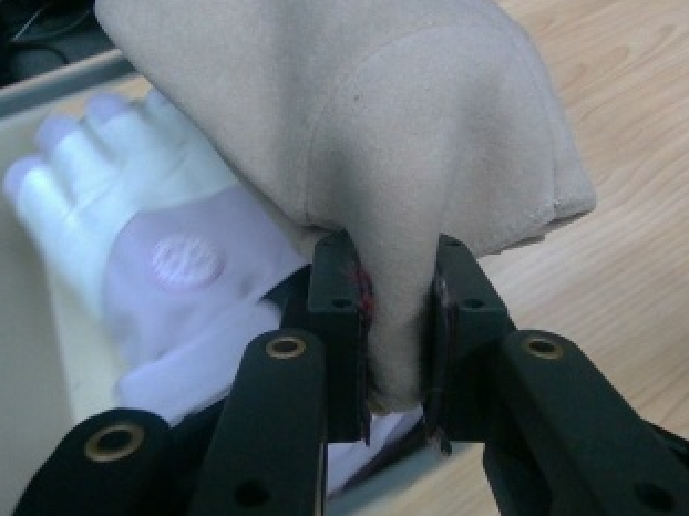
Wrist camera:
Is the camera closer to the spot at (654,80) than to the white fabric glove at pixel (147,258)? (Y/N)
N.
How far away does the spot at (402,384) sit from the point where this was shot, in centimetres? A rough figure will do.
9 cm.
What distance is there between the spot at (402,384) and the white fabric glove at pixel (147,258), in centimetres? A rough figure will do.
16 cm.
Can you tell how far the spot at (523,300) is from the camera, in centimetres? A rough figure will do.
27 cm.
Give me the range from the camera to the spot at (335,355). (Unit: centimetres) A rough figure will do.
8 cm.
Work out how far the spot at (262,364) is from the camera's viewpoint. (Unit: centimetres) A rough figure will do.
7 cm.
